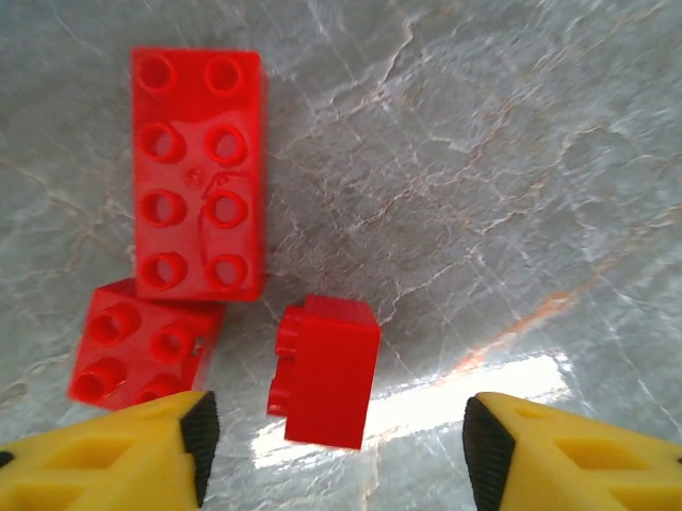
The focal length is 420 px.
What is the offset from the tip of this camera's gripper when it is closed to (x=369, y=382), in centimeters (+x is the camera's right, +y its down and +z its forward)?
(0.7, -0.5, 0.6)

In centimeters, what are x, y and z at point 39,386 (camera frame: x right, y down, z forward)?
(-9.2, 4.1, 12.9)

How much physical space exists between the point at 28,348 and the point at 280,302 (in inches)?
3.11

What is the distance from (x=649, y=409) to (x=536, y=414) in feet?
0.30

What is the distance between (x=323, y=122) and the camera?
0.12m

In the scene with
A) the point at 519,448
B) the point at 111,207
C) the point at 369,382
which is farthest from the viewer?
the point at 111,207

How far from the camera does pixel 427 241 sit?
0.13 metres

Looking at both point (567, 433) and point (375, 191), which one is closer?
point (567, 433)

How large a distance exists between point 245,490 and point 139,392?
0.05 m

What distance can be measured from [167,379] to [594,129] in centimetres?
14.3

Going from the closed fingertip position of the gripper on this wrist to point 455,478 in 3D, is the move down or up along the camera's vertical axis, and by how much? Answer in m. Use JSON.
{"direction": "down", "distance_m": 0.038}

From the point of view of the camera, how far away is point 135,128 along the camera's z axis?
0.337 feet

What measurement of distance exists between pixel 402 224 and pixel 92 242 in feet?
0.31

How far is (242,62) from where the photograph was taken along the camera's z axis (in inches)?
4.03

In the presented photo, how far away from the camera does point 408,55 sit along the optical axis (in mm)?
123

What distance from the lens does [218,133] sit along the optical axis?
0.341 ft

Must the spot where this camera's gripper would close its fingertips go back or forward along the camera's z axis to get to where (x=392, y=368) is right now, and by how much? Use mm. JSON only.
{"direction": "forward", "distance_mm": 39}

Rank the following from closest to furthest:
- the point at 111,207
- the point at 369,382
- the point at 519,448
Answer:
the point at 519,448, the point at 369,382, the point at 111,207

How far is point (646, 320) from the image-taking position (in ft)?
0.44

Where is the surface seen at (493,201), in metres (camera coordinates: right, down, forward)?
(0.048, -0.017, 0.128)

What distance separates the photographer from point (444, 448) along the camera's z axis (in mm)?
136

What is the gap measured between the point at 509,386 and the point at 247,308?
0.09 m

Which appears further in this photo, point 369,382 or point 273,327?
point 273,327

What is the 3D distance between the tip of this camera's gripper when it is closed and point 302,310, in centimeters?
2.8

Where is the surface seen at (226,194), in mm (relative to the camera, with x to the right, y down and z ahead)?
(-27, -16, 104)

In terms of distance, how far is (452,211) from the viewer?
12.8 cm

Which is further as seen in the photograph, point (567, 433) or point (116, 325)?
point (116, 325)
